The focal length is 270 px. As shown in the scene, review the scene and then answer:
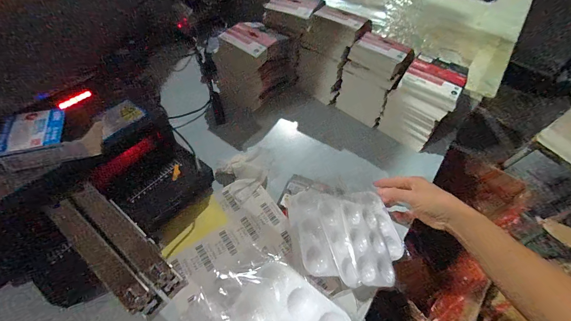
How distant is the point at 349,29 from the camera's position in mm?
547

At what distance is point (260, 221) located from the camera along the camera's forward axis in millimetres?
449

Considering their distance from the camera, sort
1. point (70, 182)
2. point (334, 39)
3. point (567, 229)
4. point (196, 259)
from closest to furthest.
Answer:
point (70, 182), point (196, 259), point (334, 39), point (567, 229)

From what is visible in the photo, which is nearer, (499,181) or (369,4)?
(499,181)

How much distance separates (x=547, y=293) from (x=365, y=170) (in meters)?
0.300

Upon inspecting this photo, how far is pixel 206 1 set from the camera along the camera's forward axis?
72.9 centimetres

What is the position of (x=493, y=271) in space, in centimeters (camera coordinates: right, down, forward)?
(26.9, 14.4, 35.4)

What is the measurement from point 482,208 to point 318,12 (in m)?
0.687

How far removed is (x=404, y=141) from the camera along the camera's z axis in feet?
1.914

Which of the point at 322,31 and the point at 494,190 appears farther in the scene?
the point at 494,190

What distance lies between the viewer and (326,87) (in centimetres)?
61.6

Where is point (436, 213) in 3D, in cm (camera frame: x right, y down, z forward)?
(21.9, 7.7, 39.5)

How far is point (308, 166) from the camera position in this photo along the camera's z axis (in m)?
0.531

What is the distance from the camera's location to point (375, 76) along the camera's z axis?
1.820 ft

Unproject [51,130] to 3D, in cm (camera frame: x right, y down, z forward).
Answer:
(-29.3, -3.8, 34.3)

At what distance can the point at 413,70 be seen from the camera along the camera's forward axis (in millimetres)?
518

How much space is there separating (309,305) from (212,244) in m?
0.190

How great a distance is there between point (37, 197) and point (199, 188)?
207 mm

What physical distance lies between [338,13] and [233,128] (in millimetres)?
328

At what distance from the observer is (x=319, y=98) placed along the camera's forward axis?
2.065 feet

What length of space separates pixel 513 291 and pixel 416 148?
30.2 cm

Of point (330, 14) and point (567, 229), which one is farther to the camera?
point (567, 229)

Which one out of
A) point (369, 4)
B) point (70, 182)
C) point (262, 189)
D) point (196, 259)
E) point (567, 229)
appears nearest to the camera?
point (70, 182)
